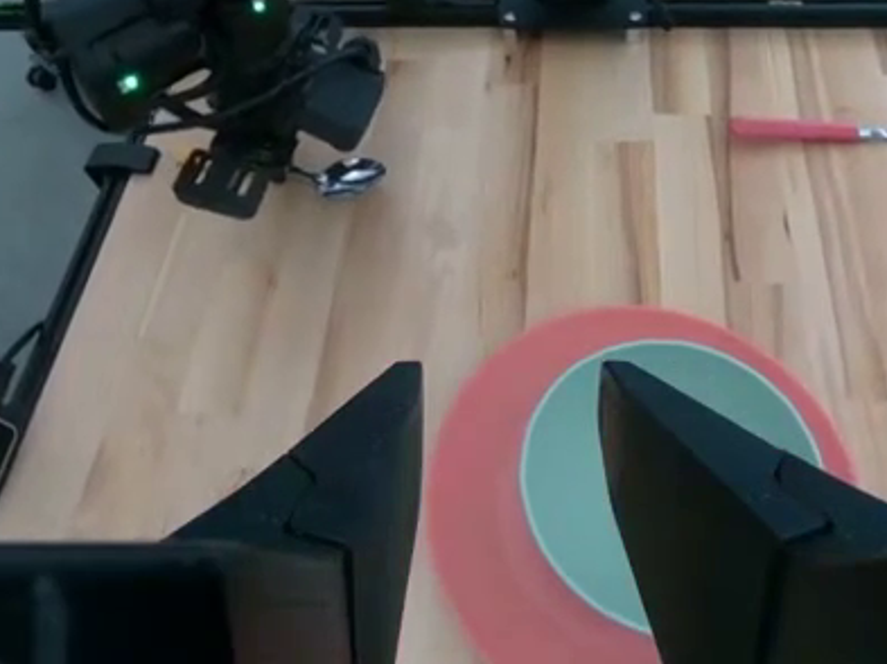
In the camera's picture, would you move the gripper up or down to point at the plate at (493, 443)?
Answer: down
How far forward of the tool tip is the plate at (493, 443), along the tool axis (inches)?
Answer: 11.4 in
